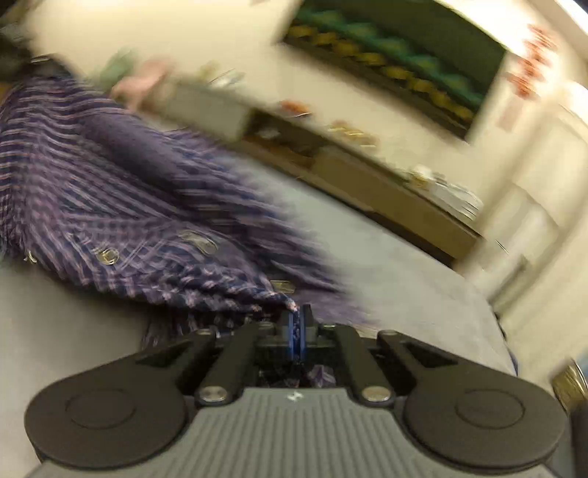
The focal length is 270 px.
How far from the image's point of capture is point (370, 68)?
1.380m

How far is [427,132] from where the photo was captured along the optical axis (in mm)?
1557

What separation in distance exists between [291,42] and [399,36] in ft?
2.267

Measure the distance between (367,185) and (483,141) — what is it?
0.887 meters

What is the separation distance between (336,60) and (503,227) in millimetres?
1487

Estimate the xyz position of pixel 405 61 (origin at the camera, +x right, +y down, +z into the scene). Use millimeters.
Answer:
(686, -1206, 1313)

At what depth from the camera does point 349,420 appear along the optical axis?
5.2 cm

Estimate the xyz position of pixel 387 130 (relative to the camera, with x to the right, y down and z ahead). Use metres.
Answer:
(0.594, -0.809, 1.607)

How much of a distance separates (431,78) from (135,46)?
225.3 centimetres

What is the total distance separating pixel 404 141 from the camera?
1.617 m

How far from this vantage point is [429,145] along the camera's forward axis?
1590mm

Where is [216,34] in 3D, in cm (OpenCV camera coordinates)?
(-56.5, -153.4, 140.7)

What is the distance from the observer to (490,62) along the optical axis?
3.740ft

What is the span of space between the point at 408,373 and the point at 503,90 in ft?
6.266

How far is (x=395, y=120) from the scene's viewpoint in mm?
1564

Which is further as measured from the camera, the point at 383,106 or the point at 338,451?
the point at 383,106

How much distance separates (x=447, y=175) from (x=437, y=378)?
6.283 ft

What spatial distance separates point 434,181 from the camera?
1436mm

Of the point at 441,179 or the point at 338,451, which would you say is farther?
the point at 441,179

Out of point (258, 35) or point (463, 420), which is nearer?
point (463, 420)

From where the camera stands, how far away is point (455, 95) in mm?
1337
